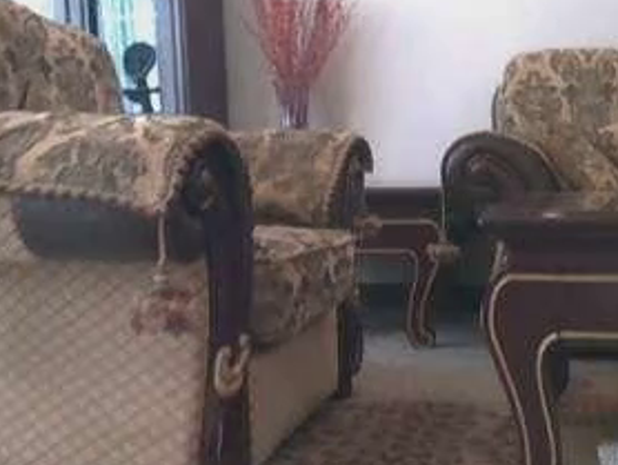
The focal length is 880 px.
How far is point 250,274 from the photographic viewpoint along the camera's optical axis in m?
1.51

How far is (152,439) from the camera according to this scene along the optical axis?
137.0 centimetres

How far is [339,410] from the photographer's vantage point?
6.870 feet

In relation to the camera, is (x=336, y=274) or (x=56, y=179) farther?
(x=336, y=274)

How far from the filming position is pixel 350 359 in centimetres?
218.0

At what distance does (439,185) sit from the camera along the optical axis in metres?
2.65

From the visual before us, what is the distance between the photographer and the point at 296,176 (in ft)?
6.88

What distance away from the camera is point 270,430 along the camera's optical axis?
5.392 ft

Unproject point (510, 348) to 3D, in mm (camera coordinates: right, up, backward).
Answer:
(329, -190, -1425)

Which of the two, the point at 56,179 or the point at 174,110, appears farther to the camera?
the point at 174,110

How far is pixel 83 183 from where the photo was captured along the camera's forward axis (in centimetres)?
122.2

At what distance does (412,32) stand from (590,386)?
1.76m

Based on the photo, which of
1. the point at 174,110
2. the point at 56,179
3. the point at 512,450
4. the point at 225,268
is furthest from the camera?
the point at 174,110

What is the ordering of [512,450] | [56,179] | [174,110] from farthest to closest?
1. [174,110]
2. [512,450]
3. [56,179]

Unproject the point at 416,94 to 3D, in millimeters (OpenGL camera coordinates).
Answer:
(428, 543, -3532)

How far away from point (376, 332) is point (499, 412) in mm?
998

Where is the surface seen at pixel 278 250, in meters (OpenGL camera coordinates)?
(-0.055, -0.034, -1.614)

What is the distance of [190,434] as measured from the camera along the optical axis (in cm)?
136.0

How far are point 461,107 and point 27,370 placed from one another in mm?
2405

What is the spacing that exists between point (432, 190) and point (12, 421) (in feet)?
5.10

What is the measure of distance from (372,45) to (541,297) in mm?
2323

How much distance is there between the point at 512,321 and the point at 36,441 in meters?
0.81
